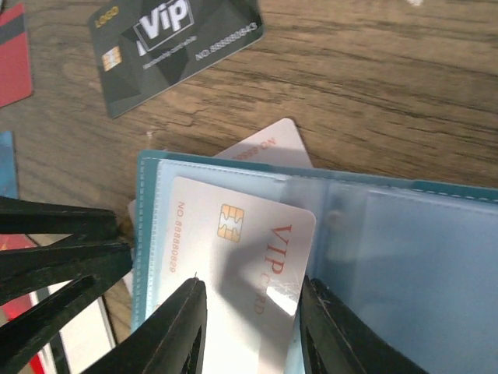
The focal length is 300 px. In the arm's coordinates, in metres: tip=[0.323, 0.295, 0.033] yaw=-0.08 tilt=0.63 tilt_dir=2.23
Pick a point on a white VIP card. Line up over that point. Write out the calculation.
White VIP card: pixel (244, 243)
Spot straight below the gripper: (253, 296)
Offset right in the image ≈ -0.002 m
Offset up in the image ≈ 0.016 m
Image right, in the arm's axes = (cos(yaw), sin(yaw)) = (cos(-0.08), sin(-0.08)) = (0.997, -0.080)
Image up, in the arm's axes = (-sin(yaw), cos(yaw)) = (0.080, 0.997)
Move = offset right × image right + offset up × image up = -0.002 × (0.997, -0.080) + 0.016 × (0.080, 0.997) = (-0.001, 0.016) m
Goal = tip + move = (0.323, 0.295) + (-0.001, 0.016) = (0.322, 0.311) m
Length of the move = √((-0.001)² + 0.016²) = 0.016 m
Already lined up (within 0.02 m)? 0.016 < 0.02, so yes
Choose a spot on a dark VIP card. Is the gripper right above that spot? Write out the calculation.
Dark VIP card: pixel (151, 43)
Spot straight below the gripper: (253, 296)
Offset right in the image ≈ -0.056 m
Offset up in the image ≈ 0.098 m
Image right, in the arm's axes = (cos(yaw), sin(yaw)) = (cos(-0.08), sin(-0.08)) = (0.997, -0.080)
Image up, in the arm's axes = (-sin(yaw), cos(yaw)) = (0.080, 0.997)
Move = offset right × image right + offset up × image up = -0.056 × (0.997, -0.080) + 0.098 × (0.080, 0.997) = (-0.048, 0.102) m
Goal = tip + move = (0.323, 0.295) + (-0.048, 0.102) = (0.275, 0.397) m
Length of the move = √((-0.048)² + 0.102²) = 0.113 m
Lined up (within 0.02 m)? 0.113 ≥ 0.02, so no
